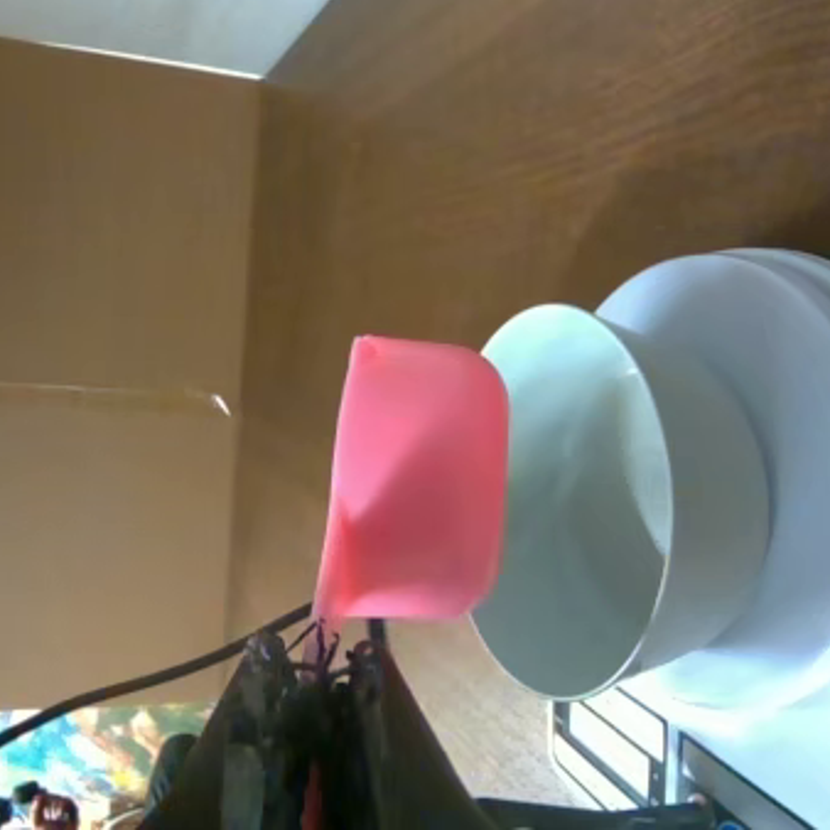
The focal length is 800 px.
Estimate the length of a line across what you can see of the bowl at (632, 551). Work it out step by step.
True size ~ 10.1 cm
Edge pixels: (617, 681), (630, 330)
Size in the image = sqrt((630 - 617)**2 + (681 - 330)**2) = 351 px
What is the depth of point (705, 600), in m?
0.207
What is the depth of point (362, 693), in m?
0.077
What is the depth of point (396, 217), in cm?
58.3
